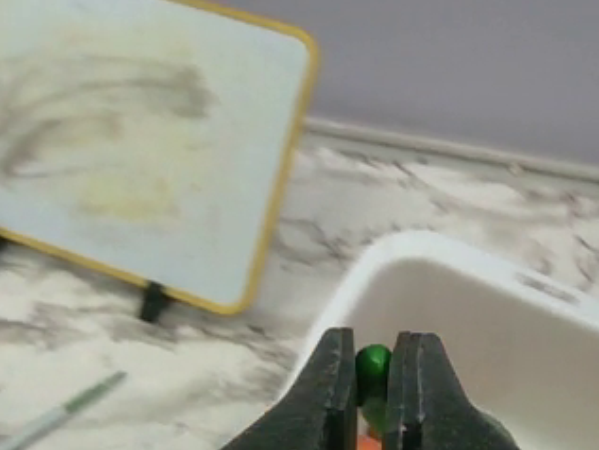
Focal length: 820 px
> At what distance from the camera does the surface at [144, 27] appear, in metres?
The depth is 0.613 m.
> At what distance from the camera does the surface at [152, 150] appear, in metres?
It's 0.620 m away.
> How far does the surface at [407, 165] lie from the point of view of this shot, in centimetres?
Its depth is about 73.0 cm.
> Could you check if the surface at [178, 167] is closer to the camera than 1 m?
Yes
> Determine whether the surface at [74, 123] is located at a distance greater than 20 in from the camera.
Yes
